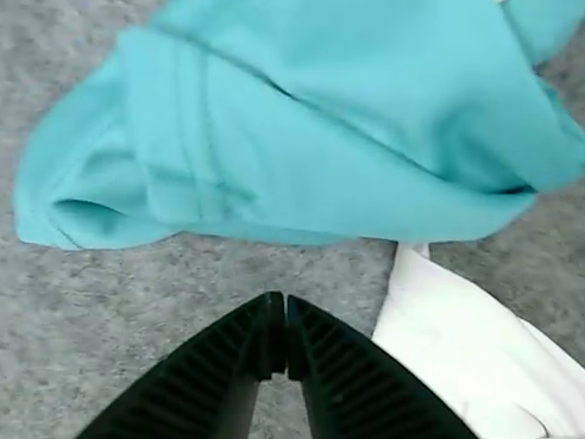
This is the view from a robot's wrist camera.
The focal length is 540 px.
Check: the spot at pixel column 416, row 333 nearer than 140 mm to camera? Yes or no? no
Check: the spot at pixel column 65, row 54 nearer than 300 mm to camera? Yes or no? yes
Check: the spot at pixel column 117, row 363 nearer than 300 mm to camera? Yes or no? yes
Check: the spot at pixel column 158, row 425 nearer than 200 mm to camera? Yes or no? yes
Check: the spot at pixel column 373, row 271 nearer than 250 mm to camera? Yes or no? yes
